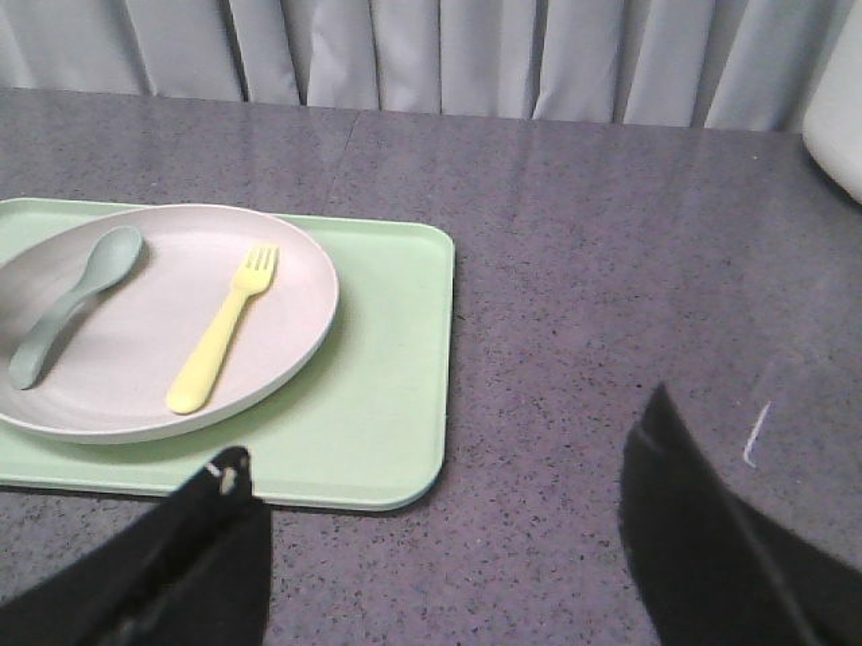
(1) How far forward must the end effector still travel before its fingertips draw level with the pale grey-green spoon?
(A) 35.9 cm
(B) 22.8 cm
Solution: A
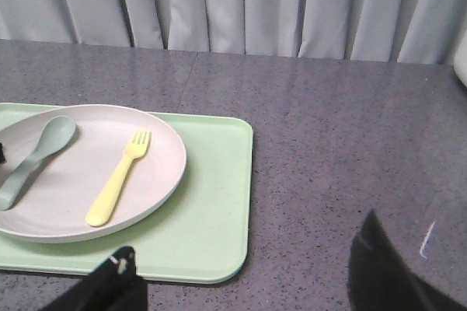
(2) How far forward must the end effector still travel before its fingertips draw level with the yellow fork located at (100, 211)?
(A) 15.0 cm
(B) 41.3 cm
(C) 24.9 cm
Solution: C
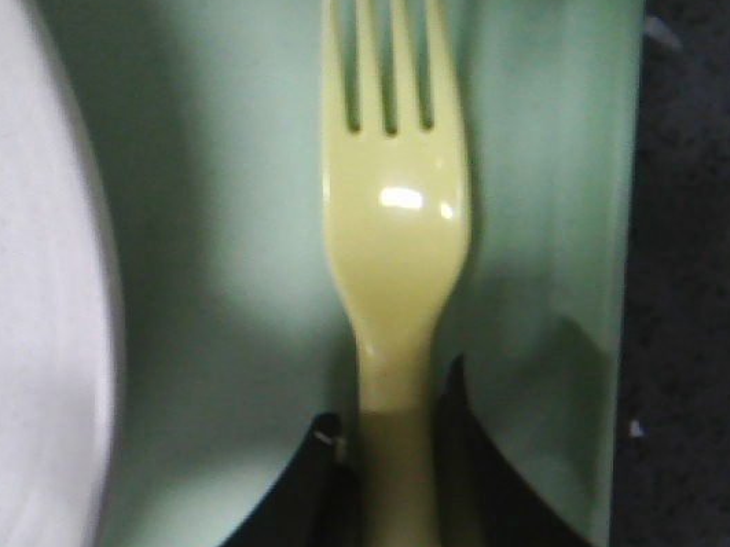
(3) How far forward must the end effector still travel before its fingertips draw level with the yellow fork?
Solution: 1.0 cm
